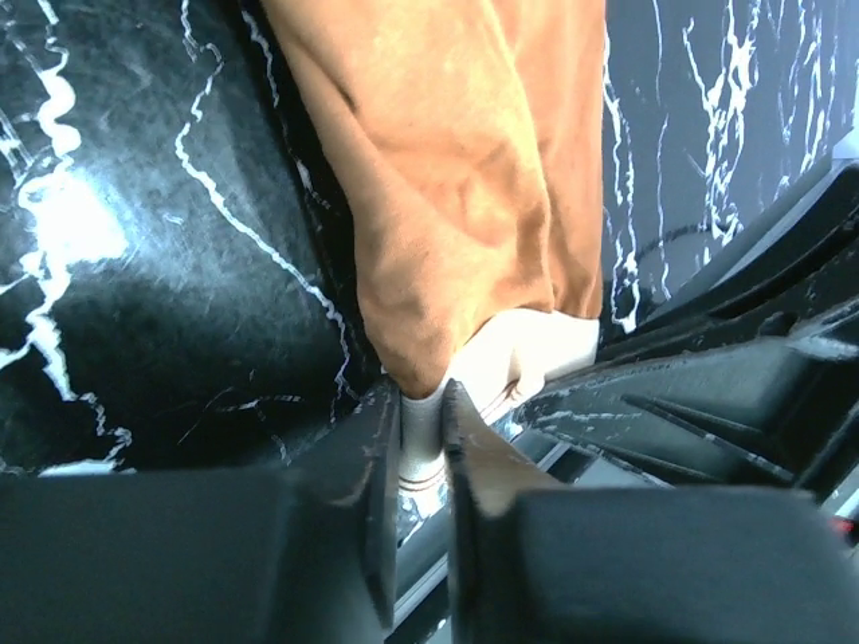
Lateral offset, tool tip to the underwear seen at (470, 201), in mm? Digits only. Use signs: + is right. +11
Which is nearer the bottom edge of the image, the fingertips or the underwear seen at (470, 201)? the fingertips
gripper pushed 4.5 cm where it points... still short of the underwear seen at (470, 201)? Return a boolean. false
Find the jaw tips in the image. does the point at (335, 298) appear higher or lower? higher
